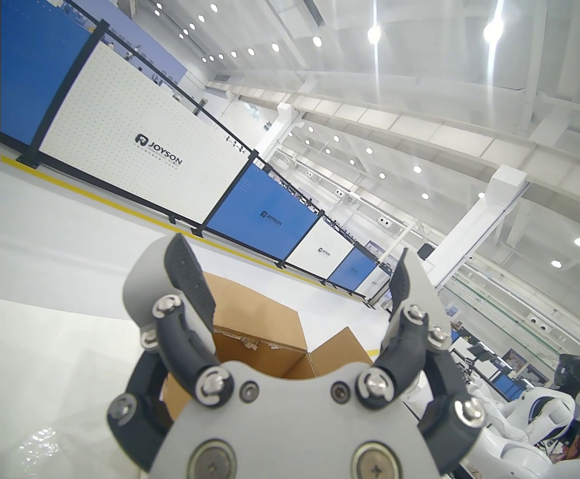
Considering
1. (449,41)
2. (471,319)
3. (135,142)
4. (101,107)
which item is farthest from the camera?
(471,319)

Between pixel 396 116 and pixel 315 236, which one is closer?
pixel 315 236

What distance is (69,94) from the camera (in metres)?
1.448

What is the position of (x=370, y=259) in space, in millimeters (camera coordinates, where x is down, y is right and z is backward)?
(493, 1842, -5332)

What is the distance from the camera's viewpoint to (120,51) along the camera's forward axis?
58.08 inches

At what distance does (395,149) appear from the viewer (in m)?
9.389

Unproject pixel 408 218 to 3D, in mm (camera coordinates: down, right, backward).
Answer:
(-959, 5216, -9965)

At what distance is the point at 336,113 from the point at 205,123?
32.754 ft

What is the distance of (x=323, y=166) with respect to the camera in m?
11.983

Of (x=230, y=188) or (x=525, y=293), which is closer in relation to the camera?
(x=230, y=188)

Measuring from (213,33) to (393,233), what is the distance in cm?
1356.5

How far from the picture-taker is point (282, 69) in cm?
1066.4

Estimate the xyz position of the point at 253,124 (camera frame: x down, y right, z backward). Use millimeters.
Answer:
(-6338, -2303, -11819)

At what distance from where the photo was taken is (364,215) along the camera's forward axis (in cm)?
1049.7

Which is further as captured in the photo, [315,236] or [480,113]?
[480,113]

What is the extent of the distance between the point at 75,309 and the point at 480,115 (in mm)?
10672

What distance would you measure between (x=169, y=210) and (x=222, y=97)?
11.878 meters

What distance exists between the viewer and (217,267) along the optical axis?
7.634 feet

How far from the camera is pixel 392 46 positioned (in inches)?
277.00

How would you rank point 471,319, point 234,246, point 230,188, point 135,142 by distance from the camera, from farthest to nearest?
1. point 471,319
2. point 234,246
3. point 230,188
4. point 135,142

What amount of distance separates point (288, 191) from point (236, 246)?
1.109m

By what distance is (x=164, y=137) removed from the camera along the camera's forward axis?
1.939 metres

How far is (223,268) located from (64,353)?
6.911ft
